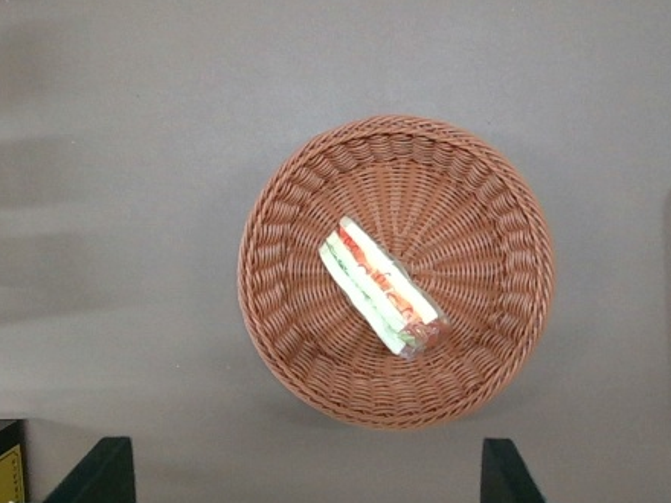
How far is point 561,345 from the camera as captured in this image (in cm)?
59.5

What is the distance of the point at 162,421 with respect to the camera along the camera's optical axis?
0.624 meters

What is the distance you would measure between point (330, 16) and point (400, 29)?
71mm

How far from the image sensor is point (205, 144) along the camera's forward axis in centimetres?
60.6

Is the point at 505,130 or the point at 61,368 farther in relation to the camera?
the point at 61,368

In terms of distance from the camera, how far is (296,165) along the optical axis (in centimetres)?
55.2

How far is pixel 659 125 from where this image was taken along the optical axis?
57.8 cm

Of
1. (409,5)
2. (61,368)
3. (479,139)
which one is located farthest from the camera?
(61,368)

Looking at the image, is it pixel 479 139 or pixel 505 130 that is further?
pixel 505 130

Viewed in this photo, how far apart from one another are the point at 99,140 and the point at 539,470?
56.6 centimetres

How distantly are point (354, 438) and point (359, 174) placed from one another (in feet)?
0.893

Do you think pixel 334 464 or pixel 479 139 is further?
pixel 334 464

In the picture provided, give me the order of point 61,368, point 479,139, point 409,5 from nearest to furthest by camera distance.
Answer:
point 479,139 < point 409,5 < point 61,368

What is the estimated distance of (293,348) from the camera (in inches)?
23.09

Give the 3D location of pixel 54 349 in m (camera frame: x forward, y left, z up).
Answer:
(0.626, 0.294, -0.103)

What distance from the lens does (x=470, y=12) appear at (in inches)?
22.95

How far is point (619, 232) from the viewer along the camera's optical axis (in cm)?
58.6

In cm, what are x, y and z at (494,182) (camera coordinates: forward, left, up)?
(54.8, -14.9, 6.5)

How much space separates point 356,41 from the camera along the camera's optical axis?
1.940 feet

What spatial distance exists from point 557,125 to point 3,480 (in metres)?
0.651

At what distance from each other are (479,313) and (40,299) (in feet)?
1.485

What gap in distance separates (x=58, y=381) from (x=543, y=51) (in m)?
0.602

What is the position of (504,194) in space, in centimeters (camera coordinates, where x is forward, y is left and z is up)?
(54.9, -15.8, 5.3)
